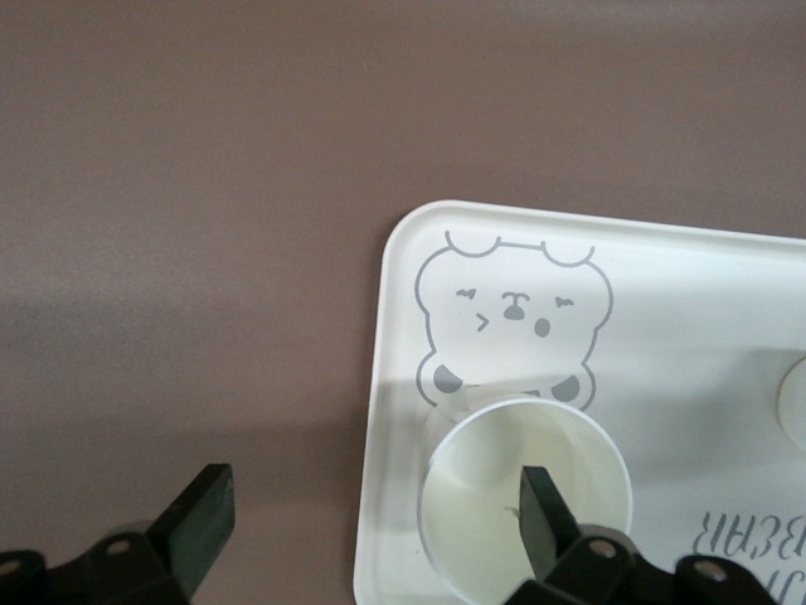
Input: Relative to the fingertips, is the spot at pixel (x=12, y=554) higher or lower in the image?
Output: In the image, the spot at pixel (x=12, y=554) appears lower than the fingertips.
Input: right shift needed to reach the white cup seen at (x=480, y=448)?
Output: yes
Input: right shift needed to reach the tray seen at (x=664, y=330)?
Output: yes
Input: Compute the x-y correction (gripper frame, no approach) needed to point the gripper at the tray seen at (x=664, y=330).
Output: Go 14.7 centimetres right and 4.2 centimetres up.
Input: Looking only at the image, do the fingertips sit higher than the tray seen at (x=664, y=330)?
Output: No.
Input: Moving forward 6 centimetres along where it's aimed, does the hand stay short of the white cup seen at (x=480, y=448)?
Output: yes
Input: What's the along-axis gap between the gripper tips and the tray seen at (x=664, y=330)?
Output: 9.8 centimetres or so.
